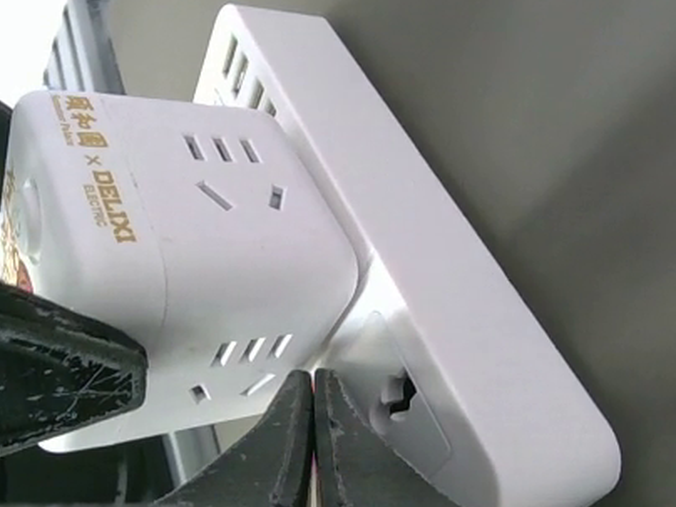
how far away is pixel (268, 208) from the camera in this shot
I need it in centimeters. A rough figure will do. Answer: 13 centimeters
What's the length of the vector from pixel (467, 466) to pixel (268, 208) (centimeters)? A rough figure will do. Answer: 6 centimeters
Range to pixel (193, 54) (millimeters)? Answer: 286 millimeters
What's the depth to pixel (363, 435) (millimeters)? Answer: 100 millimeters
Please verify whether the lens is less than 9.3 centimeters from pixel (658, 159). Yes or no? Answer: no
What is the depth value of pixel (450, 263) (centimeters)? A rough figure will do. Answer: 14 centimeters
